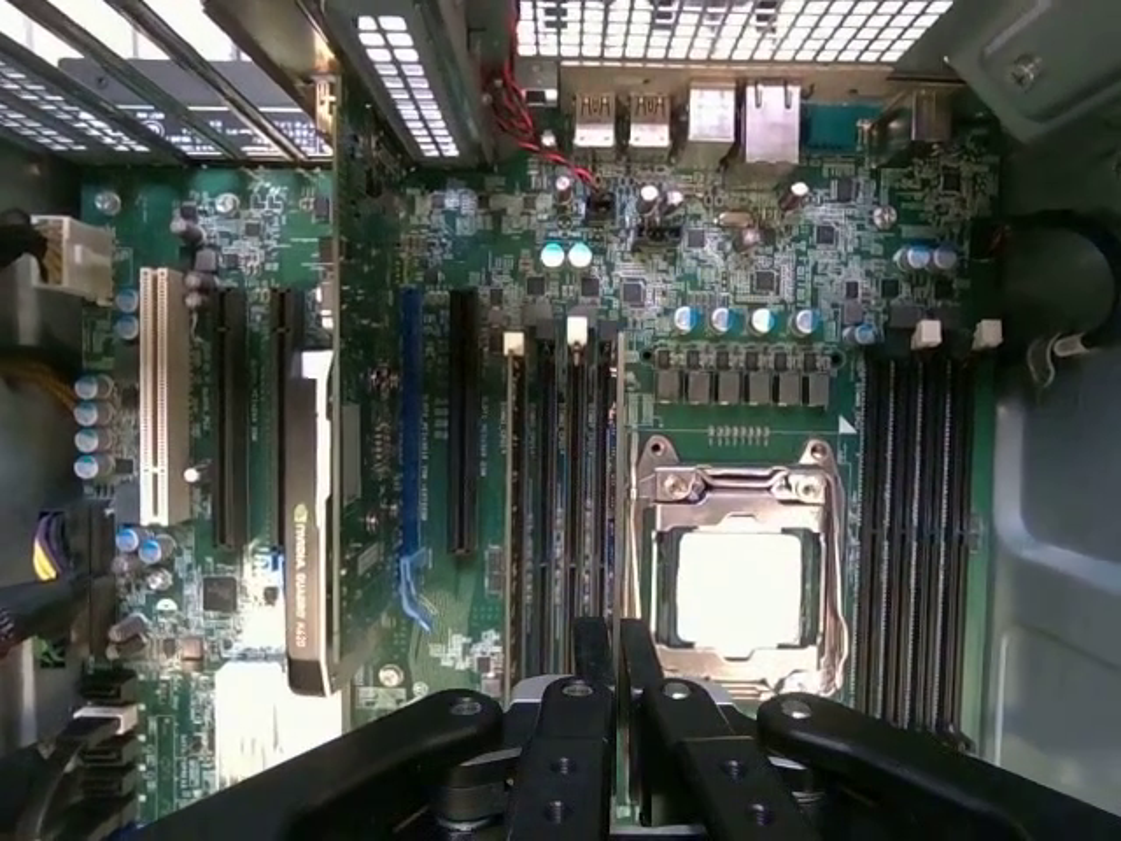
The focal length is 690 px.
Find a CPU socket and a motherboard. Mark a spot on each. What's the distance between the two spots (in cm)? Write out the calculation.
CPU socket: at (738, 547), depth ≈ 23.7 cm
Motherboard: at (410, 421), depth ≈ 24.2 cm
Difference across the image ≈ 12.2 cm
Depth difference = 24.2 − 23.7 = 0.5 cm
Total distance = √(difference across the image² + depth difference²) = √(12.2² + 0.5²) = 12.2 cm
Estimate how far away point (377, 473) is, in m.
0.20
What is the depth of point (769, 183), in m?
0.23
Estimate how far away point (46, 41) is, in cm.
15.8
